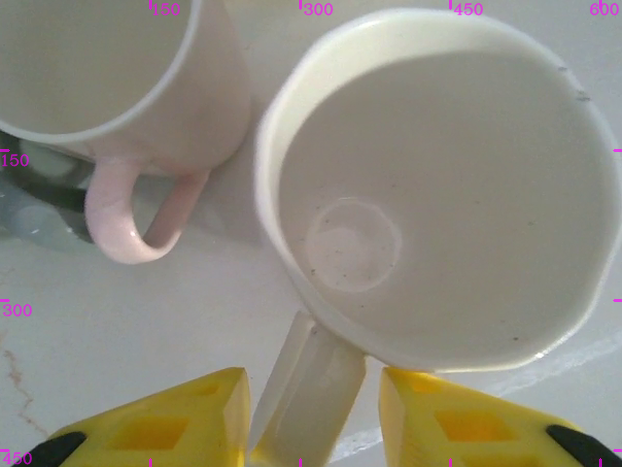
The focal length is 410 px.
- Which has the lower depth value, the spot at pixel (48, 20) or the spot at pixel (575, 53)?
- The spot at pixel (48, 20)
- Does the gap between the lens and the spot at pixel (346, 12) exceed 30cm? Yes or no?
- No
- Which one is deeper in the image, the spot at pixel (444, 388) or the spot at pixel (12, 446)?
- The spot at pixel (12, 446)
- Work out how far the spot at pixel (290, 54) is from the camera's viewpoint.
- Around 21.1cm
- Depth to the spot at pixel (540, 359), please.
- Around 18.9cm
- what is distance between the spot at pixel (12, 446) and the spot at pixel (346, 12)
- Around 29.1cm
